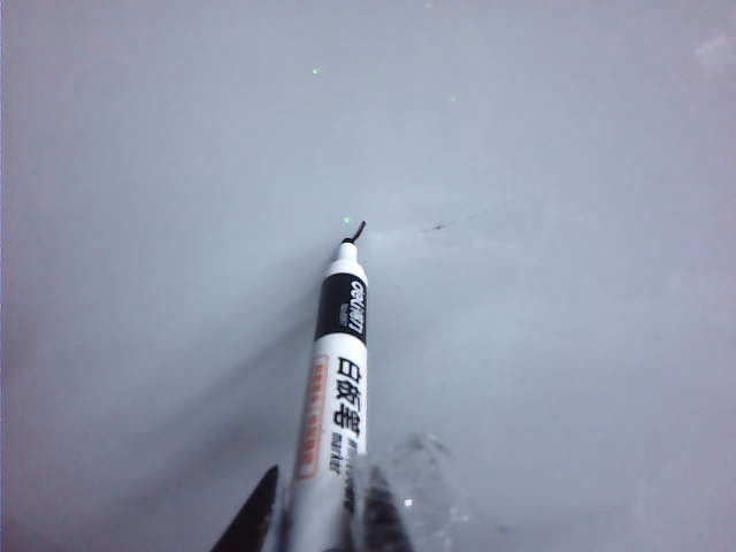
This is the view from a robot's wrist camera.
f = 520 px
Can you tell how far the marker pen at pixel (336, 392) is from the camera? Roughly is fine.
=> about 11 centimetres
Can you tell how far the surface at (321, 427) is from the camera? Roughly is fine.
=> about 10 centimetres
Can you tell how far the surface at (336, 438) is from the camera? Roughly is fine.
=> about 10 centimetres
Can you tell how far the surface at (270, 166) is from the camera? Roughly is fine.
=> about 18 centimetres
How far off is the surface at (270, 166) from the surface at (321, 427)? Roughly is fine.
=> about 11 centimetres
